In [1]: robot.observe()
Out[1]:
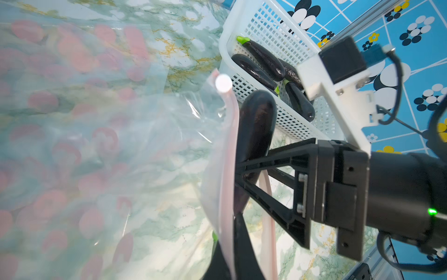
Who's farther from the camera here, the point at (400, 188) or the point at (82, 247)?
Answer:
point at (82, 247)
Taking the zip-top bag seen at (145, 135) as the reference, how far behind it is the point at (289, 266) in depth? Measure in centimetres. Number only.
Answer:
7.3
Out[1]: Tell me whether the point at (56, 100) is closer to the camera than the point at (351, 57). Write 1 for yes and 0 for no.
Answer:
0
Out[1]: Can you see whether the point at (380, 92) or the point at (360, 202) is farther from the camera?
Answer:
point at (380, 92)
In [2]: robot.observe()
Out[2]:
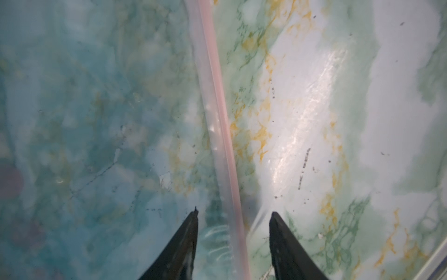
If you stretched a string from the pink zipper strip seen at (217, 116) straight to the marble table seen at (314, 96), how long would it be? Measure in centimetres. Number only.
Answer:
6.1
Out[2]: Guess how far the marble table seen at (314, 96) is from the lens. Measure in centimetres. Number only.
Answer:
9.7
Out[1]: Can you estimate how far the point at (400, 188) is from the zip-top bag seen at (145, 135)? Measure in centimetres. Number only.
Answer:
29.4
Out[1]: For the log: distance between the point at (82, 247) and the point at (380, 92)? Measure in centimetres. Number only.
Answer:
90.5
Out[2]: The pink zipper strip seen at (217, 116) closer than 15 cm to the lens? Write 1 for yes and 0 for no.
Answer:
1
